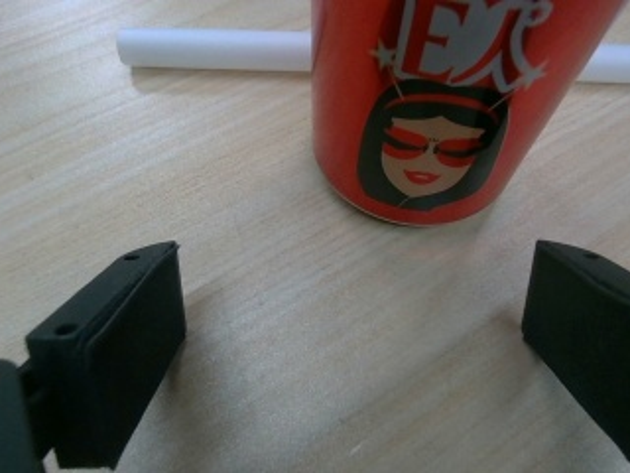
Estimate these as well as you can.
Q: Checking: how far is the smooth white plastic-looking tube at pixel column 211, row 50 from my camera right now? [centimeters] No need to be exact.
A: I'd say 14cm.
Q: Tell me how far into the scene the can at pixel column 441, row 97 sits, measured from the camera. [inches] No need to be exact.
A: Roughly 3in.
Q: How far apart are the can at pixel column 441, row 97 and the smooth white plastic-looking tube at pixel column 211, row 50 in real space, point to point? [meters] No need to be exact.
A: It comes to 0.09m.
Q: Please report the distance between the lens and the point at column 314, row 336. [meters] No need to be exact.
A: Roughly 0.10m.
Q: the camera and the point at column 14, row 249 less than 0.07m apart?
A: No.
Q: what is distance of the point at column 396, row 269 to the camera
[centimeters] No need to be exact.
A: Roughly 11cm.
